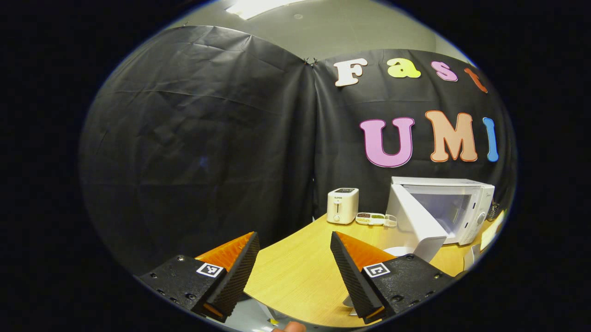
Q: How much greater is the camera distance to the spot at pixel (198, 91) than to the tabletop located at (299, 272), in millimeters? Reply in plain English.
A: By about 133 mm.
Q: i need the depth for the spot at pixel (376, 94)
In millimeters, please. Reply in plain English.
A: Around 683 mm.
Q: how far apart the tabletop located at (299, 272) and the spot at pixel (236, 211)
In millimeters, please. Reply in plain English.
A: About 375 mm apart.
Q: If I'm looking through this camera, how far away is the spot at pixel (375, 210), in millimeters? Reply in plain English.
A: 728 mm, roughly.
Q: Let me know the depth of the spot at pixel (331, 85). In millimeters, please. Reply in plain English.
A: Around 914 mm.
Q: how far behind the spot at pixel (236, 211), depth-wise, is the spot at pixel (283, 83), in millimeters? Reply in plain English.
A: 214 mm, approximately.
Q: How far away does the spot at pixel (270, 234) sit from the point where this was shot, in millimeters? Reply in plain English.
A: I'd say 656 mm.
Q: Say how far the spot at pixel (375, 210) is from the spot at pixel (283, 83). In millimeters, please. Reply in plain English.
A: Around 1017 mm, point to point.
